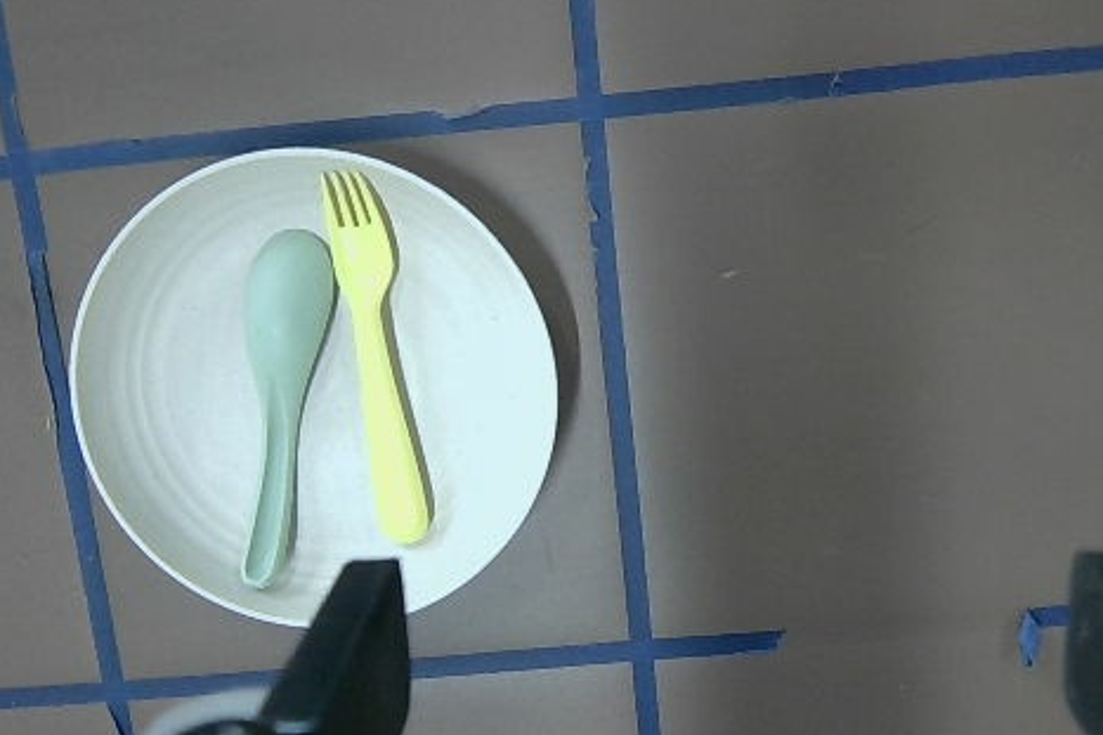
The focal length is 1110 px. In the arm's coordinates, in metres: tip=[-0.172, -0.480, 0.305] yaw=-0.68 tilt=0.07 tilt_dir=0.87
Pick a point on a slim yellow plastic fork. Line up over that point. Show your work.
Slim yellow plastic fork: pixel (360, 230)
Where the gripper would land: (698, 310)
Gap right in the picture ≈ -0.137 m
Gap up in the picture ≈ 0.036 m
Picture right, in the arm's axes = (cos(yaw), sin(yaw)) = (cos(-0.68), sin(-0.68)) = (0.778, -0.629)
Picture up, in the arm's axes = (-sin(yaw), cos(yaw)) = (0.629, 0.778)
Move = gap right * picture right + gap up * picture up = -0.137 * (0.778, -0.629) + 0.036 * (0.629, 0.778) = (-0.084, 0.114) m
New position = tip + move = (-0.172, -0.480) + (-0.084, 0.114) = (-0.256, -0.366) m
Distance to move = sqrt((-0.084)^2 + 0.114^2) = 0.142 m
Lined up before moving (within 0.02 m)? 0.142 >= 0.02, so no
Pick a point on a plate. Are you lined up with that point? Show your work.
Plate: pixel (166, 395)
Where the gripper would land: (698, 310)
Gap right in the picture ≈ -0.224 m
Gap up in the picture ≈ -0.033 m
Picture right, in the arm's axes = (cos(yaw), sin(yaw)) = (cos(-0.68), sin(-0.68)) = (0.778, -0.629)
Picture up, in the arm's axes = (-sin(yaw), cos(yaw)) = (0.629, 0.778)
Move = gap right * picture right + gap up * picture up = -0.224 * (0.778, -0.629) + (-0.033) * (0.629, 0.778) = (-0.195, 0.115) m
New position = tip + move = (-0.172, -0.480) + (-0.195, 0.115) = (-0.367, -0.365) m
Distance to move = sqrt((-0.195)^2 + 0.115^2) = 0.226 m
Lined up (within 0.02 m)? 0.226 >= 0.02, so no
